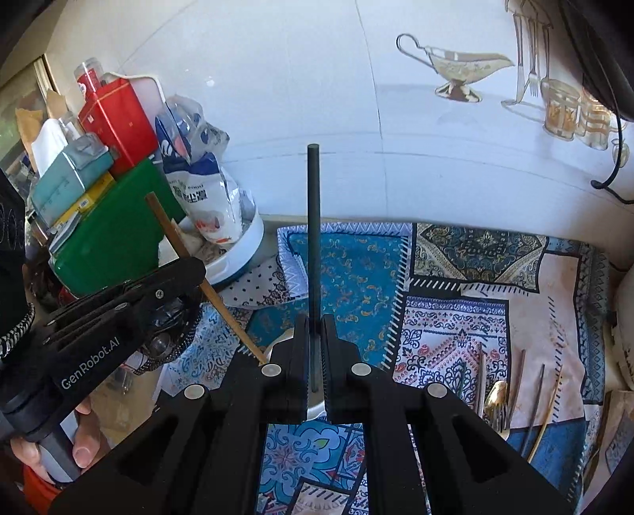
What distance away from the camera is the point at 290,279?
375 mm

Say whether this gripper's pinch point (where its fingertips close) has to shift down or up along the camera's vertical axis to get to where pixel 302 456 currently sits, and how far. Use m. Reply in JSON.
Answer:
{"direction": "down", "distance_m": 0.205}

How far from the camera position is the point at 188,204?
31.7cm

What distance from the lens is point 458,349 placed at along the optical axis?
267 millimetres

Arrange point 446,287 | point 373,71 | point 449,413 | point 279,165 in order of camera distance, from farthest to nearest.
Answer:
point 279,165 → point 446,287 → point 373,71 → point 449,413

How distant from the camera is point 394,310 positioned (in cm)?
33.3

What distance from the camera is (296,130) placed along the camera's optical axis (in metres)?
0.30

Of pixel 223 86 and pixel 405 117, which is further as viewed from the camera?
pixel 223 86

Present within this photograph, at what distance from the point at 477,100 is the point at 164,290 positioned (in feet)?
1.10

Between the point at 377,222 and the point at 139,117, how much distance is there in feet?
1.63

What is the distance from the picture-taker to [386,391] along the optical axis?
0.214 feet

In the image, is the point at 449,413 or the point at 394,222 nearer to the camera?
the point at 449,413

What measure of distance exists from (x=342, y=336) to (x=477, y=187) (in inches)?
11.04

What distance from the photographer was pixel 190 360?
0.35 meters

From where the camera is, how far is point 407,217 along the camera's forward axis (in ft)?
1.17

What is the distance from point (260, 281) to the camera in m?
0.41

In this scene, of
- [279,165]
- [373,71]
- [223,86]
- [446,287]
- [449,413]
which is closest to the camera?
[449,413]

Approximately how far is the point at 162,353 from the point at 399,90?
497 millimetres

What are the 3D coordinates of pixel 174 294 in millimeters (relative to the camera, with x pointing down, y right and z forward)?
(18, -75, 121)

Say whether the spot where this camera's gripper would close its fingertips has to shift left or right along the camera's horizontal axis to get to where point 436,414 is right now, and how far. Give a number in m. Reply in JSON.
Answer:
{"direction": "right", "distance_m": 0.035}

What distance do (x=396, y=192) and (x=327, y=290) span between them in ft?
0.60

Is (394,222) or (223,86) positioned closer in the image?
(223,86)

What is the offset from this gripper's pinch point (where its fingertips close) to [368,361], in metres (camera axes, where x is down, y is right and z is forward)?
(0.095, 0.076, 0.168)

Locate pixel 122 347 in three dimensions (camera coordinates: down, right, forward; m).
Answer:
(0.033, -0.072, 0.070)

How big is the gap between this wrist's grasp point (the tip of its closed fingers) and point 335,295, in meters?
0.25

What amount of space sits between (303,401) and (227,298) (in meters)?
0.34

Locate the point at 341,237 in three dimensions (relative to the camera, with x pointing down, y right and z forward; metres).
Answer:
(-0.043, 0.055, 0.419)
